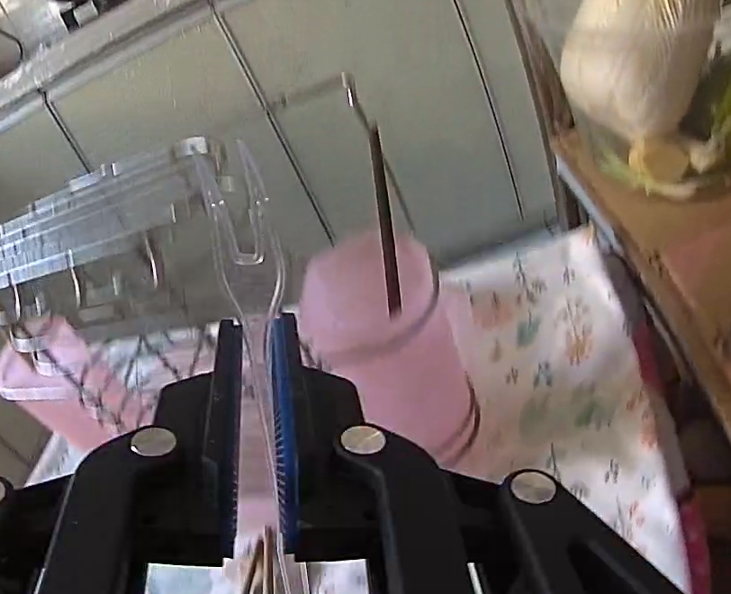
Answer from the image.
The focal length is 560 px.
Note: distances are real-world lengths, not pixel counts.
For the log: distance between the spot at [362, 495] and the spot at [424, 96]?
97.0 cm

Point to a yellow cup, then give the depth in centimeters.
No yellow cup visible

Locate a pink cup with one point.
[387, 345]

